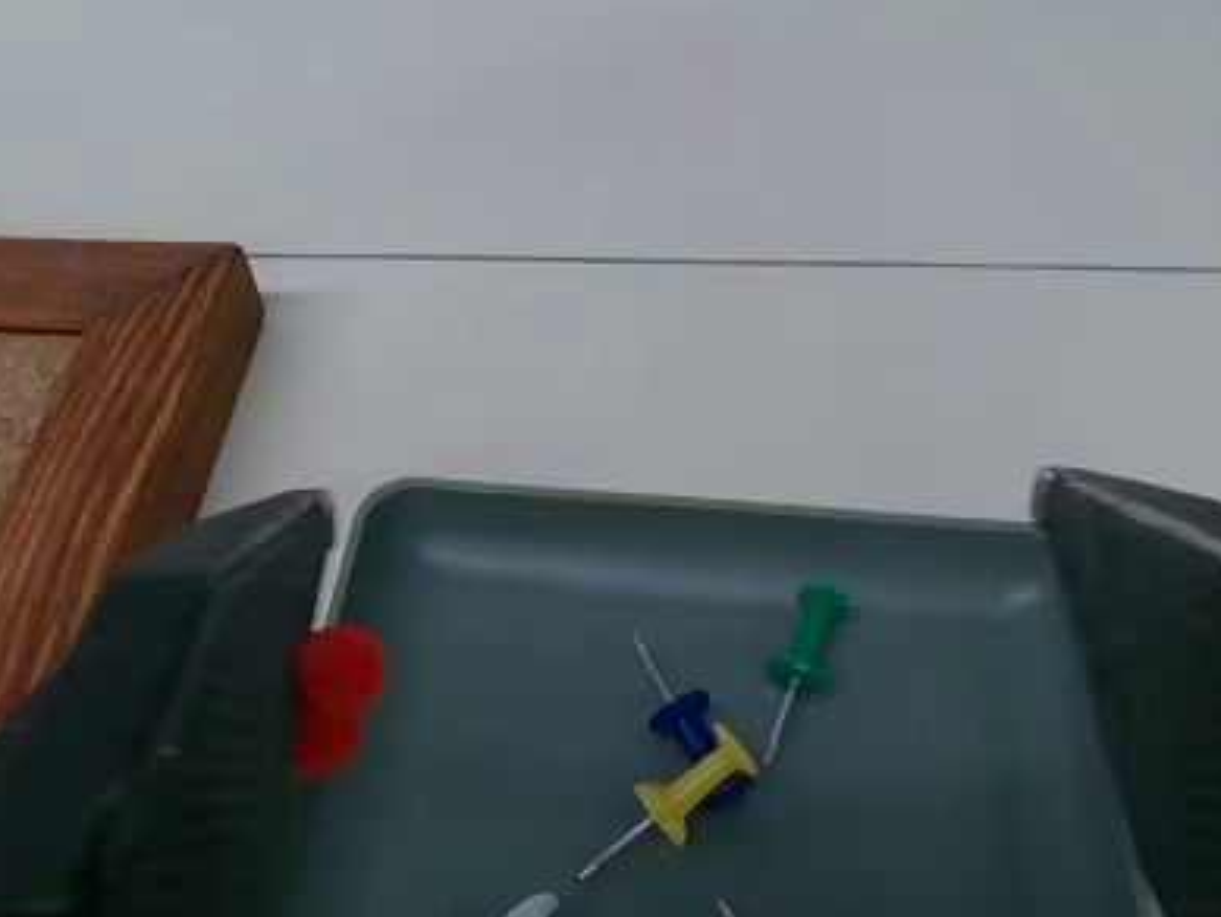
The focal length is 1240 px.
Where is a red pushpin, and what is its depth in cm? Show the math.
Position in the image: (337, 692)
Edge pixels: (337, 771), (341, 624)
Size in pixels = sqrt((341 - 337)**2 + (771 - 624)**2) = 147 px
True size ~ 1.1 cm
Depth = focal length * true size / size in pixels = 1240 * 1.1 / 147 = 9.3 cm
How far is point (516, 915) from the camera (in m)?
0.14
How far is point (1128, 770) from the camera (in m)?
0.09
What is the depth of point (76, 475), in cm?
16.5
